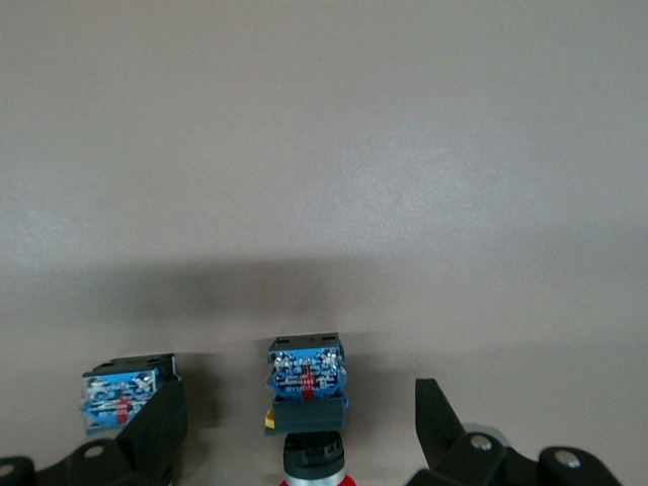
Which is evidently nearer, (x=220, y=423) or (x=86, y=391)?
(x=86, y=391)

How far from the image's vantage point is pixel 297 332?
8.22 inches

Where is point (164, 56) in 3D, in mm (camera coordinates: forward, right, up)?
(206, -86, 100)

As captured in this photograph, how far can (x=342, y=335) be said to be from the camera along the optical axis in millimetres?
209

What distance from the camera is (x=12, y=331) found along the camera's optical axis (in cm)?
21.0

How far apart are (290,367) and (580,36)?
0.225 metres

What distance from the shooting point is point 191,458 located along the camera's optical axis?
0.211 m

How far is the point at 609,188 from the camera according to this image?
20.6 cm

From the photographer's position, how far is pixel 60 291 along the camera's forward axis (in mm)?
210

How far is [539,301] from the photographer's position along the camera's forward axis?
0.207 metres

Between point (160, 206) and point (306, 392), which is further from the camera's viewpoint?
point (160, 206)

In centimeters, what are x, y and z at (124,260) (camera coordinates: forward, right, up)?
(20.9, -10.8, -0.9)

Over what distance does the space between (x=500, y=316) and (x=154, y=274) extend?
18.6 centimetres

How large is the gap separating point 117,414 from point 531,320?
0.698ft

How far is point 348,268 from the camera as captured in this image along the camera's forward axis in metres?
0.208

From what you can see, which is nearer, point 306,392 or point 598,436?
point 306,392

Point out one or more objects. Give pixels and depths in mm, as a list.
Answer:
- red button (308,399): 181 mm

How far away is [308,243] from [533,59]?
153 mm
